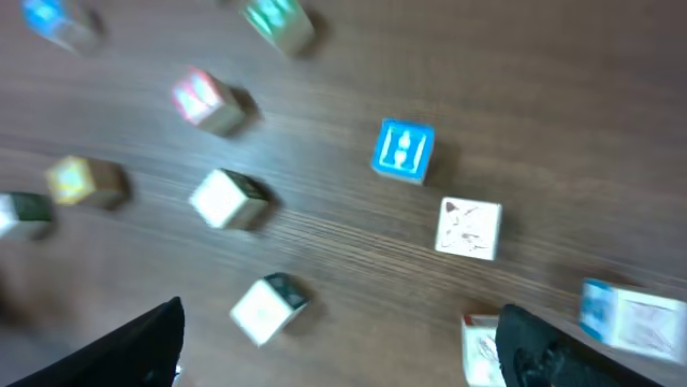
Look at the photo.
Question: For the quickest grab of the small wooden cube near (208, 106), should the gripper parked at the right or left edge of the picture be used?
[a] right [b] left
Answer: [b] left

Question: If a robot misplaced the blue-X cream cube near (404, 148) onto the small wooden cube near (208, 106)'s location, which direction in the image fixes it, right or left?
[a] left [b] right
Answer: [b] right

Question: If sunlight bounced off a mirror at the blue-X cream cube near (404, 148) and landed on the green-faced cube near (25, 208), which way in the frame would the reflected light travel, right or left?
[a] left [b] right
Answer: [a] left

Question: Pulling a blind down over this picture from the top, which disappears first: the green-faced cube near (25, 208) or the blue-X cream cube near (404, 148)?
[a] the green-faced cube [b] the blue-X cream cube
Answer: [b] the blue-X cream cube

